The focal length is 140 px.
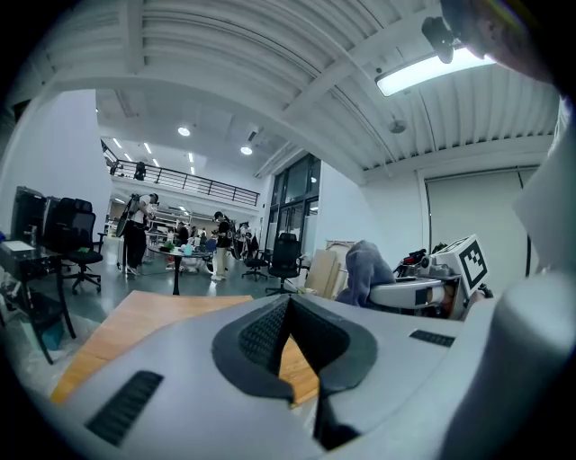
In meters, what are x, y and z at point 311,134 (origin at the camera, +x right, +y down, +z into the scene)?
(0.323, -1.351, 1.670)

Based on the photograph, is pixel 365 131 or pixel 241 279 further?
pixel 241 279

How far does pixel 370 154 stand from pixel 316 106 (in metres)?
1.295

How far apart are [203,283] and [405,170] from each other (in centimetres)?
445.4

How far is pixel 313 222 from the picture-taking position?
437.1 cm

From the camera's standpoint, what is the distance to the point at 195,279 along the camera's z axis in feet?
8.113

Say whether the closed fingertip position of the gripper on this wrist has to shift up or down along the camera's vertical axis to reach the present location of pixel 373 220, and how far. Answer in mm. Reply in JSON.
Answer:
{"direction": "up", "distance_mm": 236}

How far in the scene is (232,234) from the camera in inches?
114.31

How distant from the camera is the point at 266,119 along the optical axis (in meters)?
1.347

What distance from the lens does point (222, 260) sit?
280.2 cm

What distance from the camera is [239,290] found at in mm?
2482

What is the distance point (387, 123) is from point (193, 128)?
22.764 ft

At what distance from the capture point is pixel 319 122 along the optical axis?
1560 mm

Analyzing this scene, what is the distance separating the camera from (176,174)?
212.12 inches

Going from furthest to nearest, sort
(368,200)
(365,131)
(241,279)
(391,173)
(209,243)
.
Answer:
(209,243)
(241,279)
(368,200)
(391,173)
(365,131)

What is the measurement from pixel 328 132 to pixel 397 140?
109.3 cm

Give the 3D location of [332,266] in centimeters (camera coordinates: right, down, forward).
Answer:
(91.4, 76.8, 272.4)

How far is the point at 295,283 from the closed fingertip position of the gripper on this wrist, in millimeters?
3309

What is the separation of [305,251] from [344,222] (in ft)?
5.966

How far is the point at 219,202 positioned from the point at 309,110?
238.97 inches

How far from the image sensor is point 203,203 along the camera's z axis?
5.865 m

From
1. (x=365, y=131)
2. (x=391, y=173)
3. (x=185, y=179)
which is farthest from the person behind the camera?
(x=185, y=179)

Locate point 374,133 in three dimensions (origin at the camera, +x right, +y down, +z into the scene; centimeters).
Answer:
(123.0, -138.7, 151.2)

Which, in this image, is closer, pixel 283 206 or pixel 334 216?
pixel 334 216

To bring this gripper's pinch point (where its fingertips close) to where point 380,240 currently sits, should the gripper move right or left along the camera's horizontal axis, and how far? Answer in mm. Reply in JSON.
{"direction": "right", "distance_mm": 1671}

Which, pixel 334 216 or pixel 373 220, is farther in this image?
pixel 334 216

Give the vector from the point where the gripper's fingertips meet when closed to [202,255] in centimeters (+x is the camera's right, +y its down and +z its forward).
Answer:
(-107.0, 26.6, 139.5)
